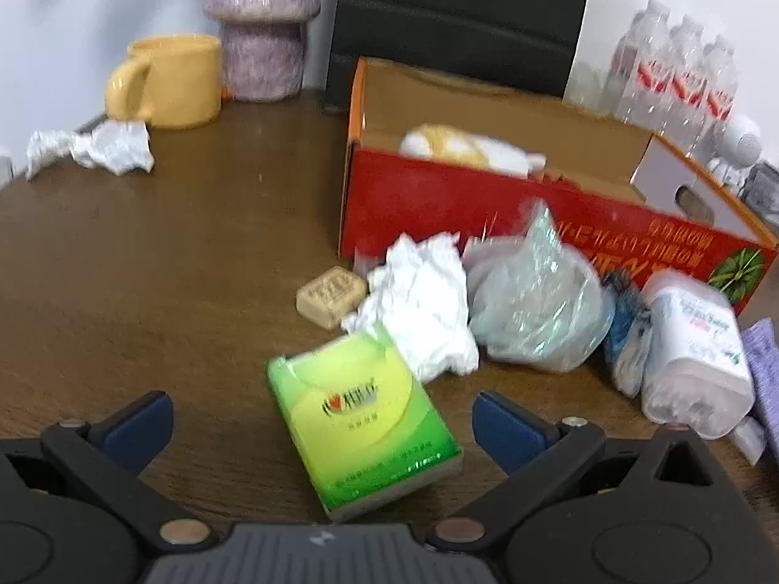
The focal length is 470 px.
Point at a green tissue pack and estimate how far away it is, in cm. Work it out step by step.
Pixel: (369, 435)
Edge pixels: (297, 446), (423, 389)
Apparent size = √((423 − 297)² + (446 − 389)²) = 138 px
Physical size ≈ 4.9 cm
Distance from the camera = focal length × physical size / apparent size = 470 × 4.9 / 138 = 16.7 cm
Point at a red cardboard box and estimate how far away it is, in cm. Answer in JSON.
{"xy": [635, 222], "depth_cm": 22.9}
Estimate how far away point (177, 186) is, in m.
0.330
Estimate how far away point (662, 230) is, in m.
0.230
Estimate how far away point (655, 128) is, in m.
0.492
